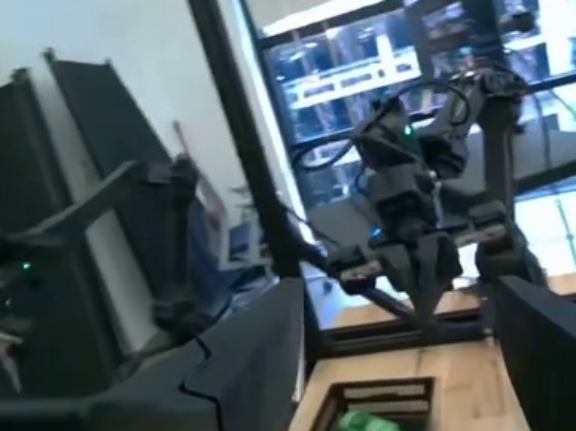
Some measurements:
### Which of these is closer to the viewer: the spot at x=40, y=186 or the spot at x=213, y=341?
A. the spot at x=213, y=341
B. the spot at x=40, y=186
A

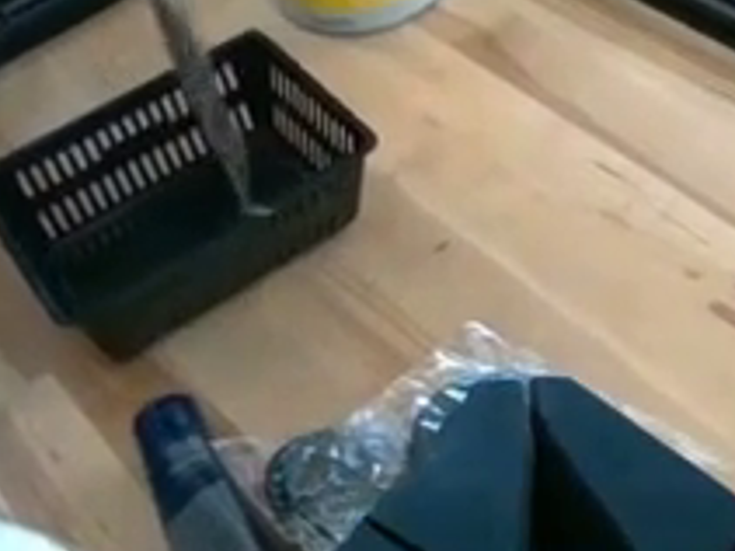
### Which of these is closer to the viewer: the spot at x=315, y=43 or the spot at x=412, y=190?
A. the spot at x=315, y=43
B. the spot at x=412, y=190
B

